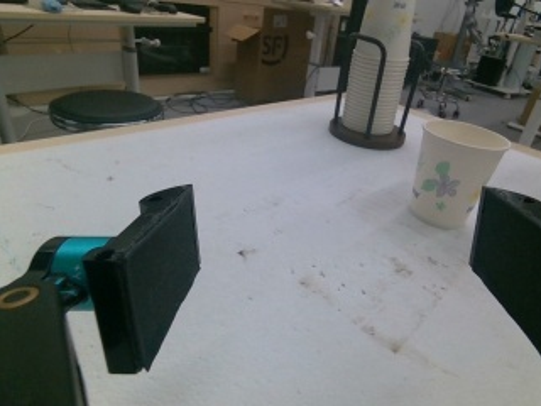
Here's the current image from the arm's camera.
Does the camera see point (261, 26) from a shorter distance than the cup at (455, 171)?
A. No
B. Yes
A

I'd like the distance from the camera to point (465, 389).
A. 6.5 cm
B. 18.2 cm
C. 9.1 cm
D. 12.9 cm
B

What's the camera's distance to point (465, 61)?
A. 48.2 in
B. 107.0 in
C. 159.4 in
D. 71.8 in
C

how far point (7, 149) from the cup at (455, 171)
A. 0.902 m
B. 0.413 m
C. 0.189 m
B

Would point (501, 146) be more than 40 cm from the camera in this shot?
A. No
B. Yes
A

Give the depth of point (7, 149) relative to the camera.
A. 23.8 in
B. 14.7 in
B

